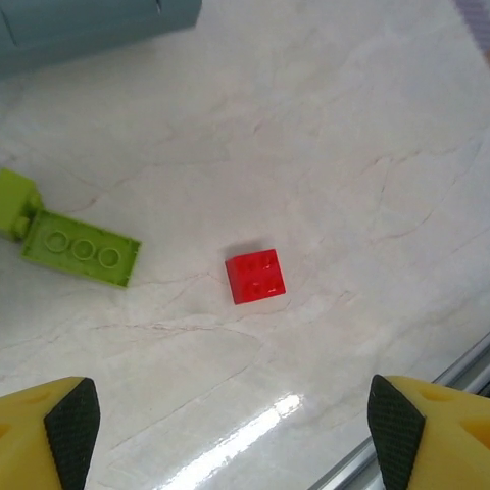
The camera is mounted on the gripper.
Leave the rightmost of the two items and take the other. Which one gets taken, the red brick at pixel (255, 276) or the loose green bricks? Return JSON.
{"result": "the loose green bricks"}
In standard image pixel coordinates, would the check x(the loose green bricks) > x(the red brick at pixel (255, 276)) pass? Return JSON.
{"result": "no"}
